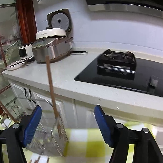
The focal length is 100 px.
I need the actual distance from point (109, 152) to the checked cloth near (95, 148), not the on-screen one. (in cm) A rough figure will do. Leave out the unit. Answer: 5
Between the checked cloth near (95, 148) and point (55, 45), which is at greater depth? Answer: point (55, 45)
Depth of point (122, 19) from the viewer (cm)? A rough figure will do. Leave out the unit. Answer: 60
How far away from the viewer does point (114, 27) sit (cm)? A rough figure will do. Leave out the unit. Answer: 66
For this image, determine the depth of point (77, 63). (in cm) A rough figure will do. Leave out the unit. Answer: 60
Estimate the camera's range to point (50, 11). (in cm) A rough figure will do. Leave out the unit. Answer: 79
